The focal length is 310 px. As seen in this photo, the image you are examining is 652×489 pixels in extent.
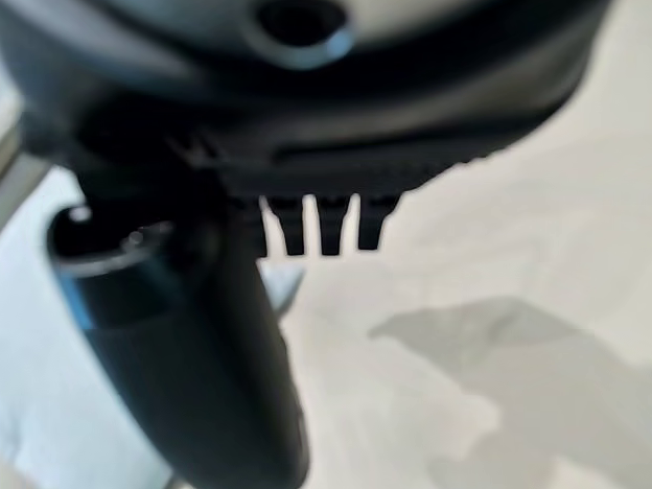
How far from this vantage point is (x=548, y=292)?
0.212 metres

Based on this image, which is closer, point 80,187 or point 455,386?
point 80,187

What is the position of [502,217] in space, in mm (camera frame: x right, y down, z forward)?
(141, -21, 253)

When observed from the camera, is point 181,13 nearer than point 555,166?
Yes

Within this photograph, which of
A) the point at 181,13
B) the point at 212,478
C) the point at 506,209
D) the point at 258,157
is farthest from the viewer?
the point at 506,209

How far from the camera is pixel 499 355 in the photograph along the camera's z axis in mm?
212

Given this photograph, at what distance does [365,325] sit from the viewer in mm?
290

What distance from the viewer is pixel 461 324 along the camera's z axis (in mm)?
237

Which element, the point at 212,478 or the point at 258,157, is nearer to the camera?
the point at 258,157

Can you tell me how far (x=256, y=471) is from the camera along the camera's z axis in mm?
96

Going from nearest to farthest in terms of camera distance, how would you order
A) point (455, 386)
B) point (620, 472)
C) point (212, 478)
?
point (212, 478)
point (620, 472)
point (455, 386)

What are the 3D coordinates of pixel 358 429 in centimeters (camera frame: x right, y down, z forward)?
(2.7, 15.1, 25.1)

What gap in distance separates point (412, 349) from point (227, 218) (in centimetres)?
22.0

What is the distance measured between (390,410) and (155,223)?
0.236 m

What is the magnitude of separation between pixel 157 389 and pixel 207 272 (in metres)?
0.031

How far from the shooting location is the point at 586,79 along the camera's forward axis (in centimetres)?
25.8

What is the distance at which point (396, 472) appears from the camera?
0.219m

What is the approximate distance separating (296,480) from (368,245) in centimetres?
9.2

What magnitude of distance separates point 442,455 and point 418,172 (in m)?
0.214

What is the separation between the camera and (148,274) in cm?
6.2

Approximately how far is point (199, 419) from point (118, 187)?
0.059 m

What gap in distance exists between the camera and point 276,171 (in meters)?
0.071

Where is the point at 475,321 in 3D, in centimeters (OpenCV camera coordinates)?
(11.1, 5.7, 23.2)
